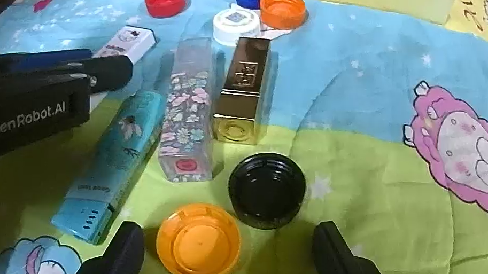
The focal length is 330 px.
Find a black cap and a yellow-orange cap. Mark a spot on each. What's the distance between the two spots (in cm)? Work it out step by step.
Black cap: pixel (268, 184), depth ≈ 12.6 cm
Yellow-orange cap: pixel (199, 239), depth ≈ 12.4 cm
Offset across the image ≈ 3.4 cm
Depth offset = 12.6 - 12.4 = 0.2 cm
Distance = sqrt(offset across the image^2 + depth offset^2) = sqrt(3.4^2 + 0.2^2) = 3.4 cm
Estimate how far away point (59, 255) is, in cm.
12.4
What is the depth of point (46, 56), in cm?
16.2
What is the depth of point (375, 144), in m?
0.147
